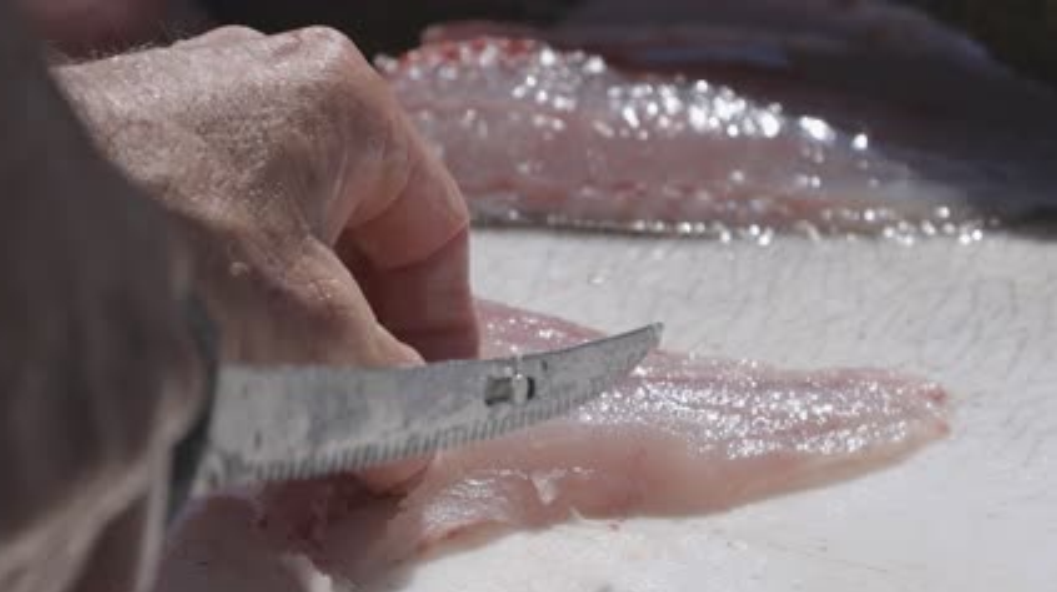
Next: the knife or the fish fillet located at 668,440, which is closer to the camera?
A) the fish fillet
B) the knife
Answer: B
